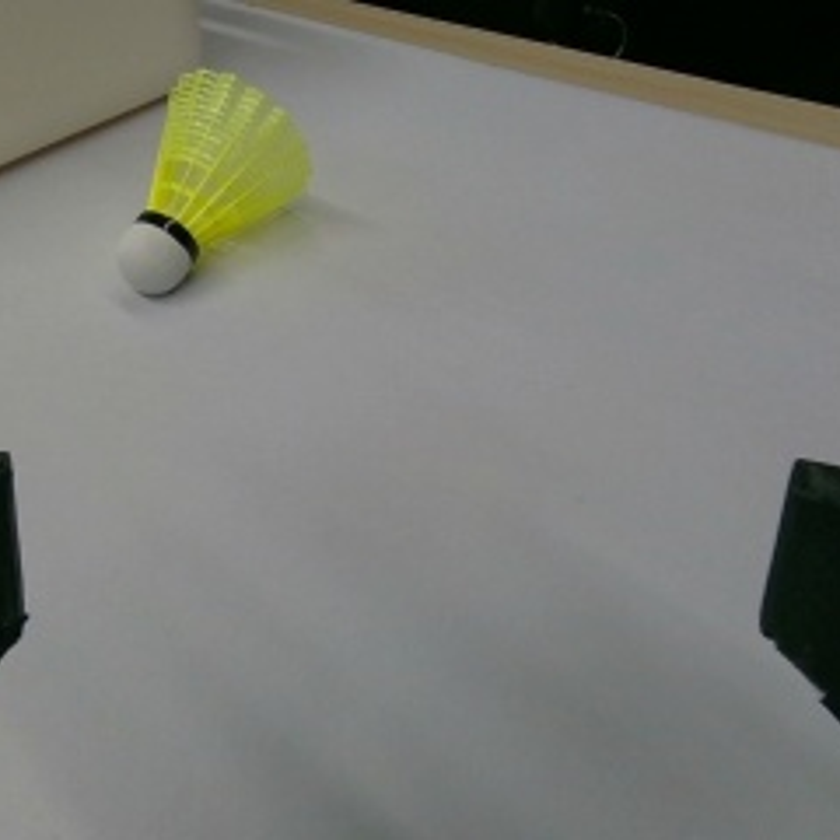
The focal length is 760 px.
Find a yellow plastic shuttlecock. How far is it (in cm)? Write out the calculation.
Location: (236, 155)
Opposite edges: (154, 172), (273, 213)
Apparent span = √((273 − 154)² + (213 − 172)²) = 126 px
True span ≈ 4.8 cm
Distance = focal length × true span ÷ apparent span = 760 × 4.8 ÷ 126 = 29.0 cm
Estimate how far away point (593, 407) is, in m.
0.224
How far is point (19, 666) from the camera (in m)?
0.182
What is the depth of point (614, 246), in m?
0.284
